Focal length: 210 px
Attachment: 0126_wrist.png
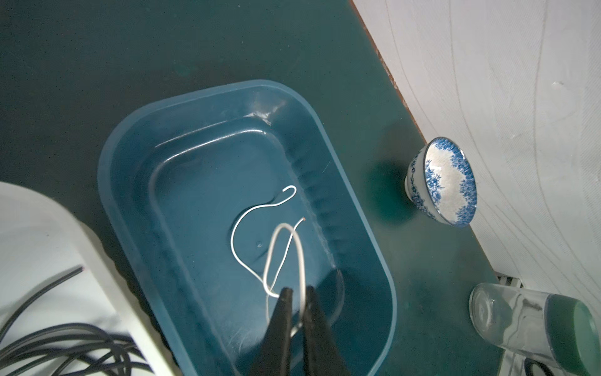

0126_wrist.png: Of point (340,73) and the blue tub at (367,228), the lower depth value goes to the blue tub at (367,228).
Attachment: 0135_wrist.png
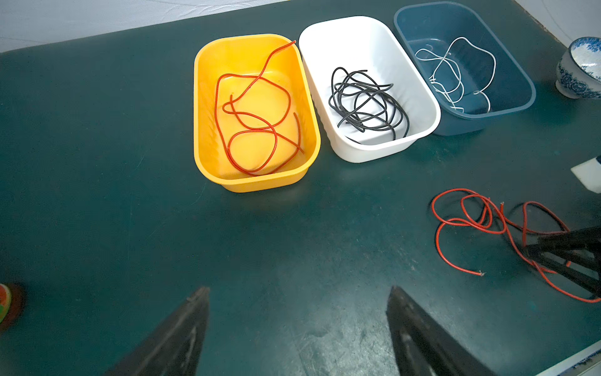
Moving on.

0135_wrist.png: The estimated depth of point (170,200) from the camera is 310 mm.
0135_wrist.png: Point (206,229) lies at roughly 296 mm from the camera.
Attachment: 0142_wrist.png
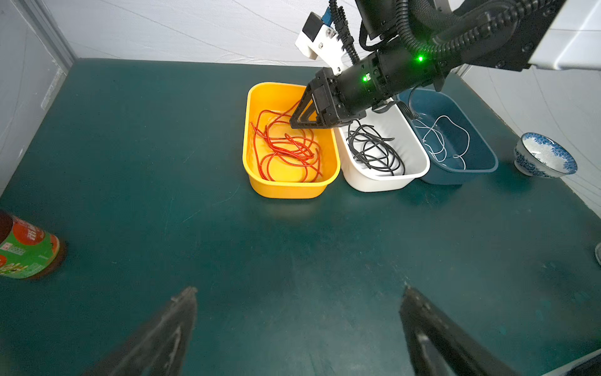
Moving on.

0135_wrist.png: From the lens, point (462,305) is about 269 mm away.
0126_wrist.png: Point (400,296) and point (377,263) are 130 mm apart.
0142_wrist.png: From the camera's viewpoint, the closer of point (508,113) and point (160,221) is point (160,221).
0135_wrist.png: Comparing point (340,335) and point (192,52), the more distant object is point (192,52).
